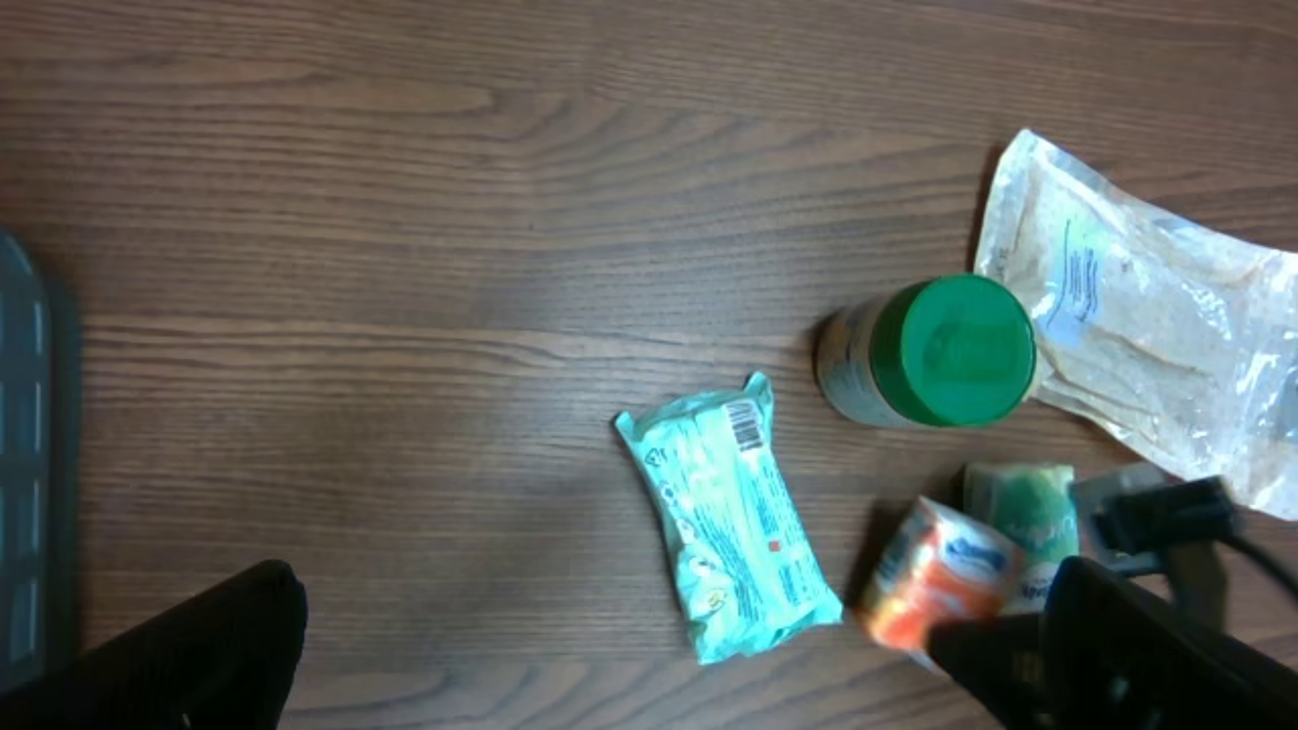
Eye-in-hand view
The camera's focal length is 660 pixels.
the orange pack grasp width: 5.7cm.
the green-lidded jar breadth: 6.0cm.
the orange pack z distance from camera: 31.9cm.
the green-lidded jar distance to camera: 27.5cm.
